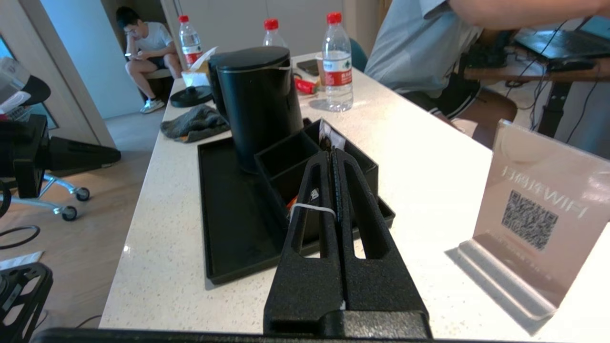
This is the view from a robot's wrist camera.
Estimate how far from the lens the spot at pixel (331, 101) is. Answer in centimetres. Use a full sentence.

The camera is separated from the spot at pixel (331, 101) by 72.1 centimetres.

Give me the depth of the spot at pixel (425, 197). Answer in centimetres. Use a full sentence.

The camera is separated from the spot at pixel (425, 197) by 43.7 centimetres.

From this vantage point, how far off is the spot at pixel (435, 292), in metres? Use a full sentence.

The spot at pixel (435, 292) appears at a camera distance of 0.318 metres.

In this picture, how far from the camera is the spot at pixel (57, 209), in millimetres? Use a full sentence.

The spot at pixel (57, 209) has a depth from the camera of 1854 millimetres.

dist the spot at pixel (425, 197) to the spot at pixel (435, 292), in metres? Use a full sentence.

A straight line from the spot at pixel (425, 197) to the spot at pixel (435, 292) would be 0.153 metres long.

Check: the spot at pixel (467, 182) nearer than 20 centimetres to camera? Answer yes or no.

No

